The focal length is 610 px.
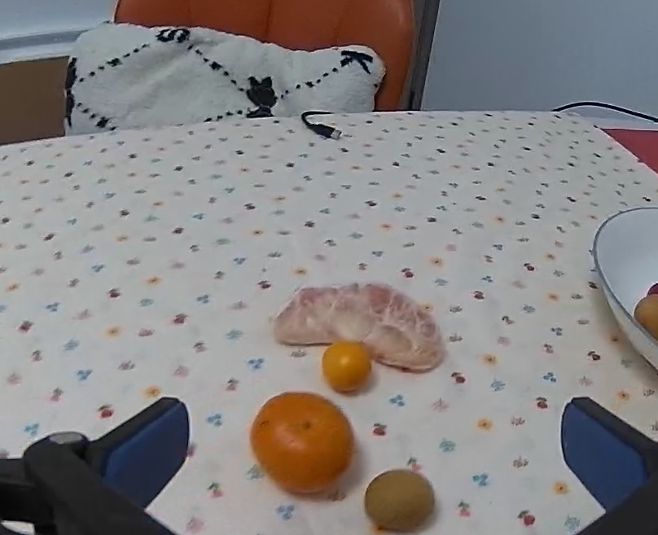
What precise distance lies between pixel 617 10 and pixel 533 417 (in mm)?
1144

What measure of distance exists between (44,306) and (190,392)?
0.11 metres

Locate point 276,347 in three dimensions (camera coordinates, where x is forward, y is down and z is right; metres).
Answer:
(0.316, 0.042, -0.028)

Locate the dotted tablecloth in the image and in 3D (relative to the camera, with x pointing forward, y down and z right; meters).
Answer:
[74,255], at (0.361, -0.007, -0.161)

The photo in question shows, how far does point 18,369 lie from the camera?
0.28 m

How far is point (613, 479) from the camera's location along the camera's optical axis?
0.350 feet

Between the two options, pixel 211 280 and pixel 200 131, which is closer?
pixel 211 280

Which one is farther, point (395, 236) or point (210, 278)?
point (395, 236)

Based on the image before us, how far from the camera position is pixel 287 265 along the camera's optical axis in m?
0.37

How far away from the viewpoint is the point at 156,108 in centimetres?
81.3

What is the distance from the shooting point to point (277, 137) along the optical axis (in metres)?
0.52

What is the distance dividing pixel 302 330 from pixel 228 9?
30.01 inches

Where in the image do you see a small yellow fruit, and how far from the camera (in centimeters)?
[345,366], 28.5 centimeters

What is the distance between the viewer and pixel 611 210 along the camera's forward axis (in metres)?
0.47

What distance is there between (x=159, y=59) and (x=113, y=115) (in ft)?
0.33

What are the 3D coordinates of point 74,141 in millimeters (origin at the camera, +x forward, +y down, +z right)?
(487, -108, -222)

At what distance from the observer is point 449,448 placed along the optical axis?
271 millimetres

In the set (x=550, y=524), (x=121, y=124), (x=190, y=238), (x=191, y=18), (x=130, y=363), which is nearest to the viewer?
(x=550, y=524)

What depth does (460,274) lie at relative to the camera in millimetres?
379

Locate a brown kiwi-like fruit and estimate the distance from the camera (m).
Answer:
[398, 499], 0.224 m
